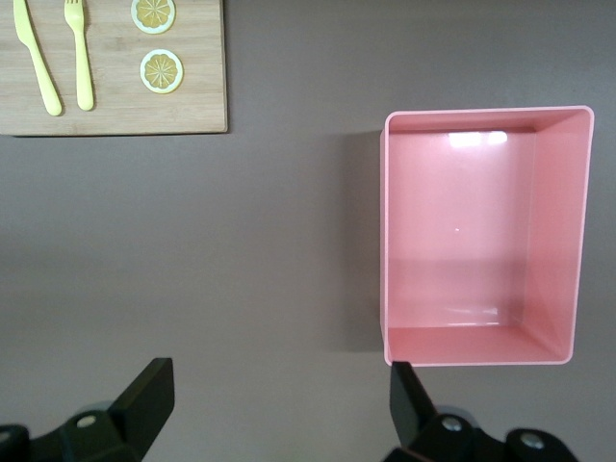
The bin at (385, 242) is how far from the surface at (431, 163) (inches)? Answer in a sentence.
The segment joining the surface at (431, 163) and the bin at (385, 242) has a length of 6 in.
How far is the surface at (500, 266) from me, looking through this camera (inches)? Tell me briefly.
The surface at (500, 266) sits 22 in from the camera.
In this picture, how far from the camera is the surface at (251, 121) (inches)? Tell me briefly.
The surface at (251, 121) sits 21 in from the camera.
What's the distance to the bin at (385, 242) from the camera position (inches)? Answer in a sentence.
Looking through the camera, the bin at (385, 242) is about 18 in away.
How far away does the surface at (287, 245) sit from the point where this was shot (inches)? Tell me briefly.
The surface at (287, 245) sits 22 in from the camera.
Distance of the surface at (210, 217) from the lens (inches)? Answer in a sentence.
As far as I can tell, the surface at (210, 217) is 22 in from the camera.
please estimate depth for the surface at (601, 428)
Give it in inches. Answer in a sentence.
Relative to the camera, the surface at (601, 428) sits at a depth of 23 in.
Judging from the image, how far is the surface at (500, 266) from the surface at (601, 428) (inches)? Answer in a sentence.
The direct distance between the surface at (500, 266) and the surface at (601, 428) works out to 13 in.
